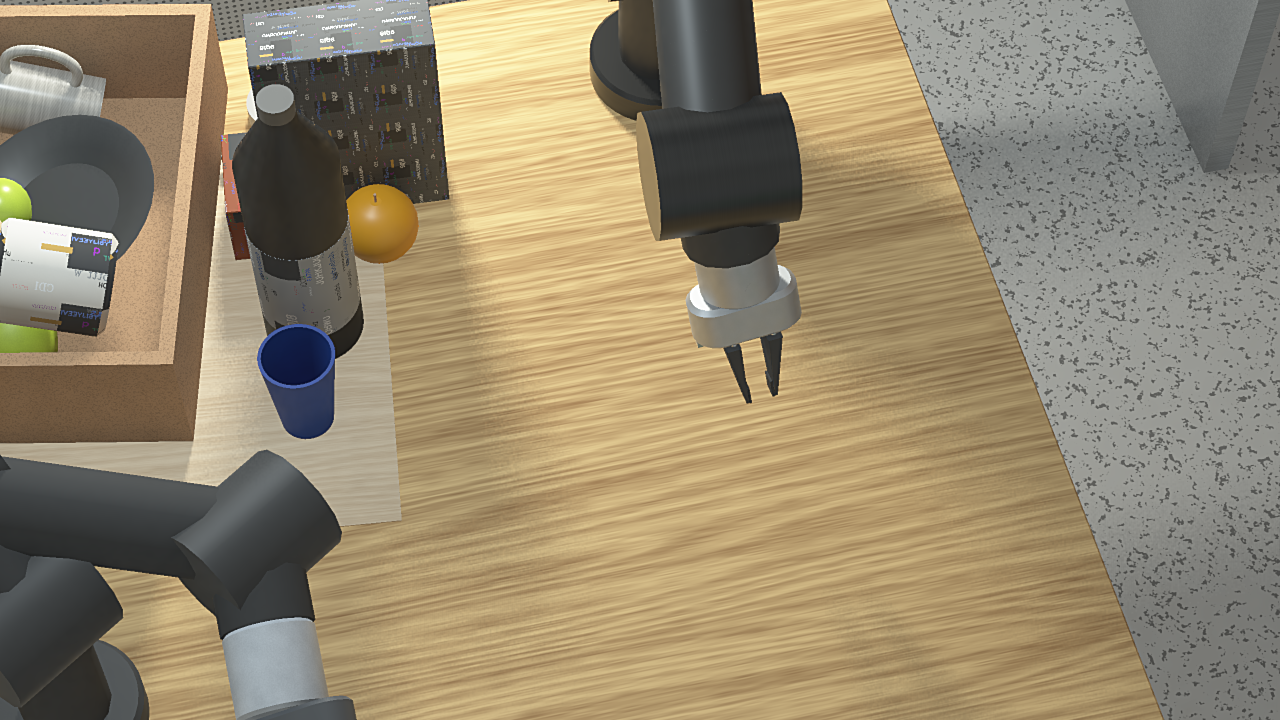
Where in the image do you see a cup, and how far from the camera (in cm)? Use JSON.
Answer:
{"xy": [300, 378], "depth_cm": 213.0}

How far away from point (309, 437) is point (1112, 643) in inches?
27.79

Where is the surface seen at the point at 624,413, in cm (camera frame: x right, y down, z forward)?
(-1.4, 4.7, 214.8)

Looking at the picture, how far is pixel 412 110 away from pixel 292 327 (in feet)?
0.76

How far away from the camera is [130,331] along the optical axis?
7.176ft

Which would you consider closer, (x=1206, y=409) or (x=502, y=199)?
(x=502, y=199)

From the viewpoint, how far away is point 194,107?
7.157ft

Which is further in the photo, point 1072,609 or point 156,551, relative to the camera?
point 1072,609

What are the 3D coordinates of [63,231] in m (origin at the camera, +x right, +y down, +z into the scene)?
(-0.484, -0.108, 2.052)

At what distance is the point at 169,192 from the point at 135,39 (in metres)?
0.14

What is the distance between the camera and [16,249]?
202.4cm

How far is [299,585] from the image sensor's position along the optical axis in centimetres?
181.4

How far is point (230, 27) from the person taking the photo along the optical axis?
2.75 meters

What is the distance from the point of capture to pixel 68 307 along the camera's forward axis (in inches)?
80.24

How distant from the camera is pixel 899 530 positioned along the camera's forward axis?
208.3 cm

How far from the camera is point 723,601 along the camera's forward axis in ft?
6.71

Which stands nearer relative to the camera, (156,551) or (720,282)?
(156,551)

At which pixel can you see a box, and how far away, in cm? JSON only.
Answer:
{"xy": [361, 86], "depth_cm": 212.6}

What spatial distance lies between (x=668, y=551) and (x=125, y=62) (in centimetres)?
70.9
